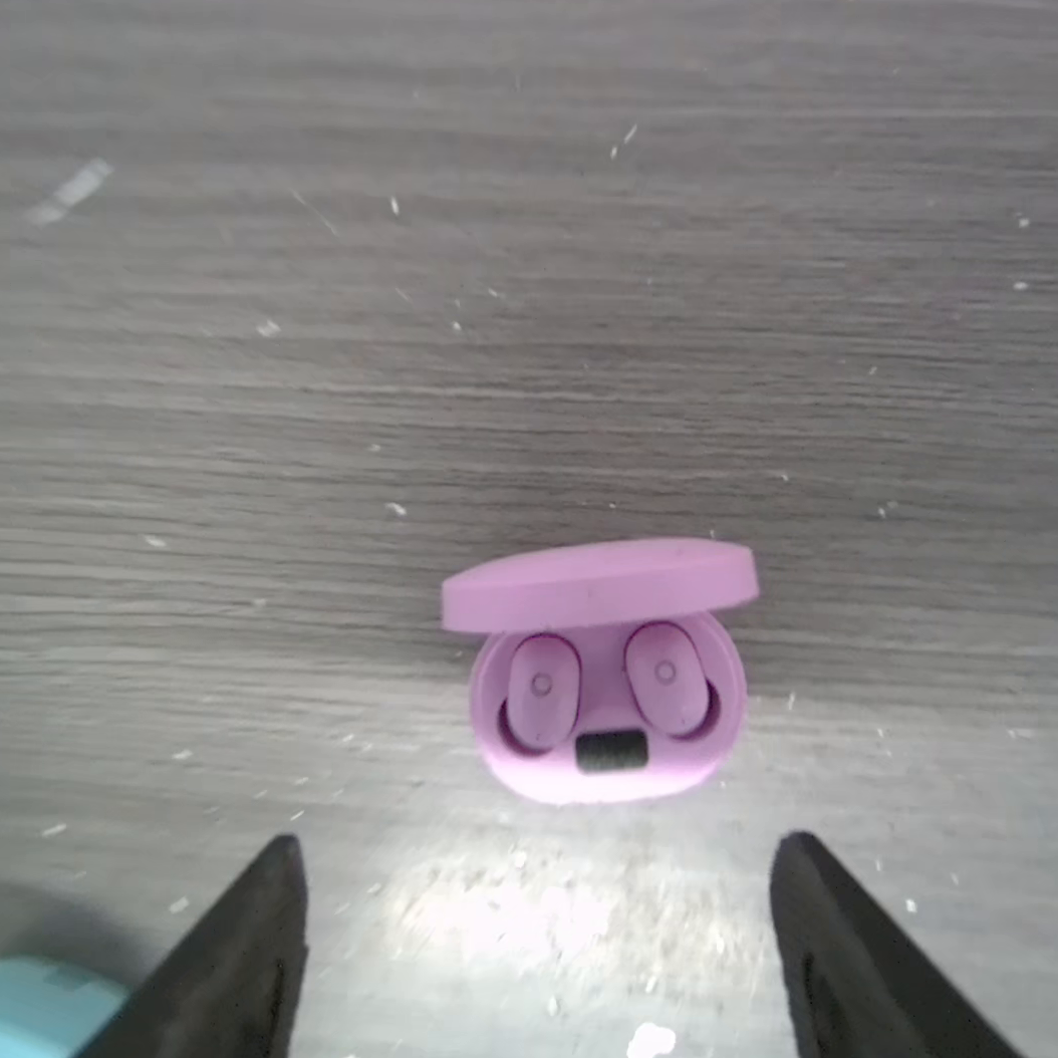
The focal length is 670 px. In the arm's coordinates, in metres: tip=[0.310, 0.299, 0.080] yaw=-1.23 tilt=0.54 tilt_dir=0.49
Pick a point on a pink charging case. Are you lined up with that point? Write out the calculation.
Pink charging case: at (604, 699)
Going straight down, the gripper lands at: (576, 768)
Error right in the image ~ 0.006 m
Error up in the image ~ 0.013 m
Image right, in the arm's axes = (cos(yaw), sin(yaw)) = (cos(-1.23), sin(-1.23)) = (0.334, -0.942)
Image up, in the arm's axes = (-sin(yaw), cos(yaw)) = (0.942, 0.334)
Move = error right * image right + error up * image up = 0.006 * (0.334, -0.942) + 0.013 * (0.942, 0.334) = (0.014, -0.001) m
New position = tip + move = (0.310, 0.299) + (0.014, -0.001) = (0.324, 0.298) m
Distance to move = sqrt(0.014**2 + (-0.001)**2) = 0.014 m
Lined up (within 0.02 m)? 0.014 < 0.02, so yes
